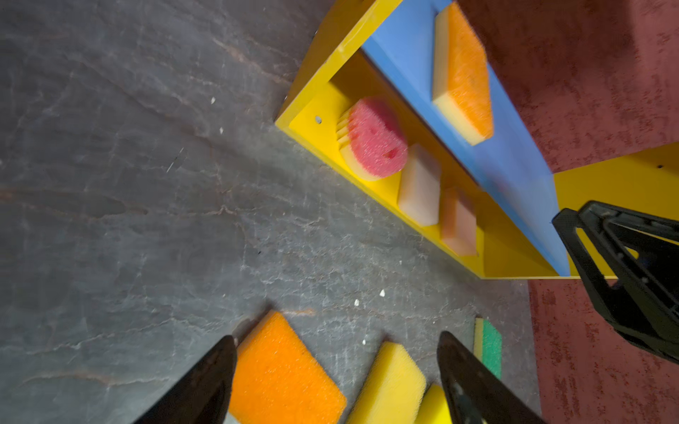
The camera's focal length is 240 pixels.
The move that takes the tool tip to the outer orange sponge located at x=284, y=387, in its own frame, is 0.044 m left, 0.130 m down and 0.058 m forward.
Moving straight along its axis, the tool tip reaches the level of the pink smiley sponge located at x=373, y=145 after 0.236 m.
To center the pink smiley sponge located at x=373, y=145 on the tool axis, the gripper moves 0.049 m right and 0.023 m up.
